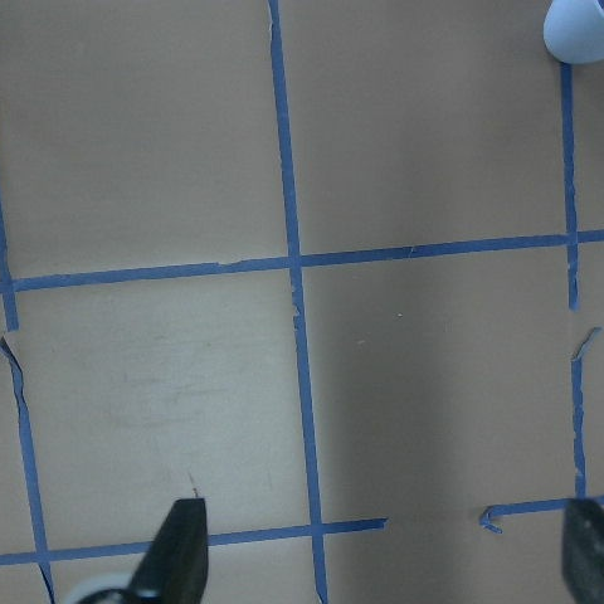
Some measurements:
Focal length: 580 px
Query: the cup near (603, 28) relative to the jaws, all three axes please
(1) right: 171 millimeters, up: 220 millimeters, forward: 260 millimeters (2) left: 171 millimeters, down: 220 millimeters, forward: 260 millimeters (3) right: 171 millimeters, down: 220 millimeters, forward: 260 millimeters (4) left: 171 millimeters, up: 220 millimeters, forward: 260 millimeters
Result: (1) right: 171 millimeters, up: 220 millimeters, forward: 260 millimeters
